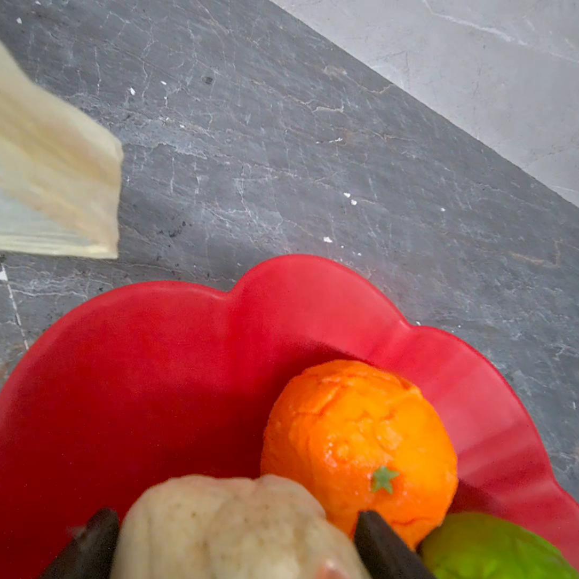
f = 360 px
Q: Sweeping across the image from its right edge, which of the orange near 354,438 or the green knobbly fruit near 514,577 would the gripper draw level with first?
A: the green knobbly fruit
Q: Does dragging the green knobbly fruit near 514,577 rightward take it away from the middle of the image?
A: yes
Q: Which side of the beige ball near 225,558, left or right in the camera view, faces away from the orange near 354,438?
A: left
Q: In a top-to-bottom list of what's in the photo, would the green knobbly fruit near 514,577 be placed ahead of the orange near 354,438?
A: no
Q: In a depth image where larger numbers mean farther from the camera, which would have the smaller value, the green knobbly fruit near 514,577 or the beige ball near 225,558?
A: the beige ball
